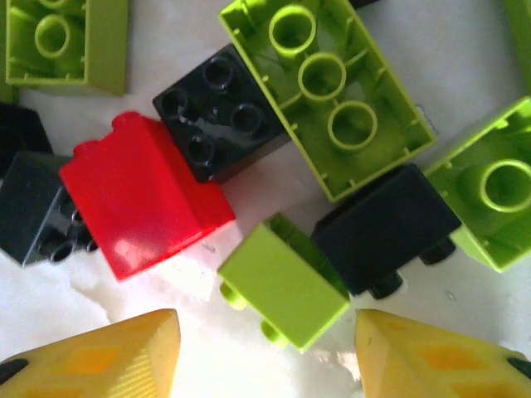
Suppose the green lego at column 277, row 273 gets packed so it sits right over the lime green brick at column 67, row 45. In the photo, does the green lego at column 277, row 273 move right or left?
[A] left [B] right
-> A
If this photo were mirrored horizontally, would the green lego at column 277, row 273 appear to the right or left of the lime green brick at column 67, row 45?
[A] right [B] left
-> B
